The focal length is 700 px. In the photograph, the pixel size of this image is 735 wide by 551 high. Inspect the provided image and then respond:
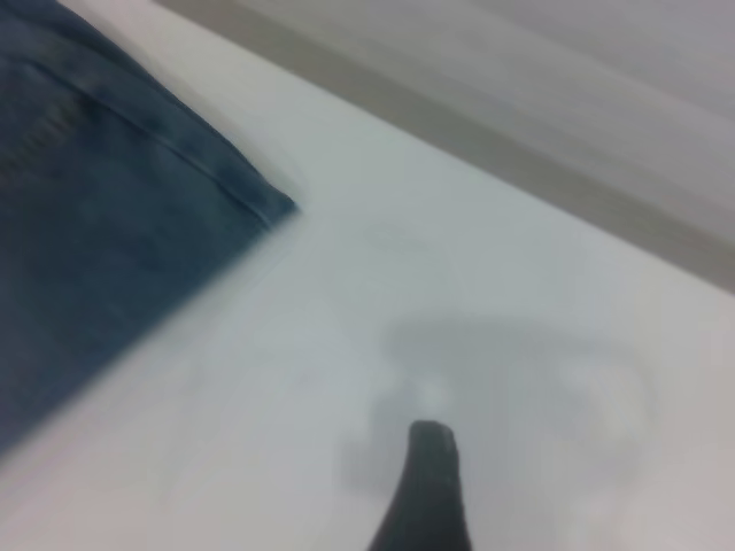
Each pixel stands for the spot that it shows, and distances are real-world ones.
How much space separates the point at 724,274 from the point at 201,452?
13.57 inches

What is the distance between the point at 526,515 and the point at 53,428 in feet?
0.91

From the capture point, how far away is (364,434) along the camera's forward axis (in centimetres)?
40.8

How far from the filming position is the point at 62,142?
42.1 cm

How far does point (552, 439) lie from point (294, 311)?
0.17 m

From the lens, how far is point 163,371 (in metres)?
0.41

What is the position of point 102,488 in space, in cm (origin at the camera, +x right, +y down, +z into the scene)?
(-14.5, 11.7, 39.7)

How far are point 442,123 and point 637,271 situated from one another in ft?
0.52

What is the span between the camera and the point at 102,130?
42.3 centimetres

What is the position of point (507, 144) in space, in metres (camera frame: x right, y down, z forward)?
(0.098, -0.092, 0.468)

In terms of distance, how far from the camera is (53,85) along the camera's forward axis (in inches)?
16.90

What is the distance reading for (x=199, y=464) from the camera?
15.79 inches

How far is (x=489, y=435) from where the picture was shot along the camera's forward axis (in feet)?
1.37

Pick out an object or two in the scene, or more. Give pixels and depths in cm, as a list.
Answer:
- pants [115, 229]: 41.0 cm

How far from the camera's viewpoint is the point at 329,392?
0.41m
